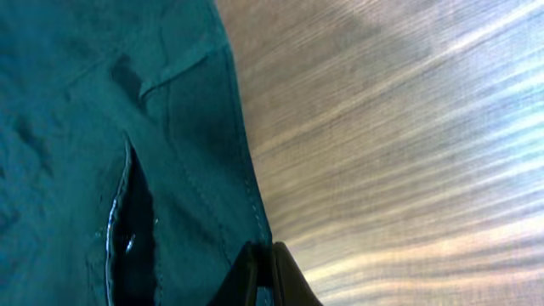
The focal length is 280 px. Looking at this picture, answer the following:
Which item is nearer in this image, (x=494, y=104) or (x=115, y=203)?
(x=494, y=104)

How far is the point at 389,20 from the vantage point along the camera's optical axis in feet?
0.48

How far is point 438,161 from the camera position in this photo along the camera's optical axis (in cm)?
16.0

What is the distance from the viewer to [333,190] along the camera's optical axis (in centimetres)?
18.8

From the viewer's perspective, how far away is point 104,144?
22.3cm

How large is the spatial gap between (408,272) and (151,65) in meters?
0.23

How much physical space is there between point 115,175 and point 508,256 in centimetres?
28.4

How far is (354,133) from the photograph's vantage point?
0.17 metres

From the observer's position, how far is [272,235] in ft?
0.71

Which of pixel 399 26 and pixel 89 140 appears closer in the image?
pixel 399 26

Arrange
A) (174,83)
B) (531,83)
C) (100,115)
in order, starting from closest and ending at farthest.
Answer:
(531,83) → (174,83) → (100,115)

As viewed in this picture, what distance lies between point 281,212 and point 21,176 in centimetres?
25.2

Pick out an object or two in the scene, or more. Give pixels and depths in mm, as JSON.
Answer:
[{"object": "shorts", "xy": [85, 127], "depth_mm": 225}]

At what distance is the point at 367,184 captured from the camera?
179 millimetres

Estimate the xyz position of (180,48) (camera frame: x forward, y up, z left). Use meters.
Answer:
(0.183, 0.069, 0.059)

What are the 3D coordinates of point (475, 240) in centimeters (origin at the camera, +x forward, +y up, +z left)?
(16.9, -5.4, -12.7)

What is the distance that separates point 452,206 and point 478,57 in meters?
0.09

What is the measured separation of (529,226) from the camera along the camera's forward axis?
156mm
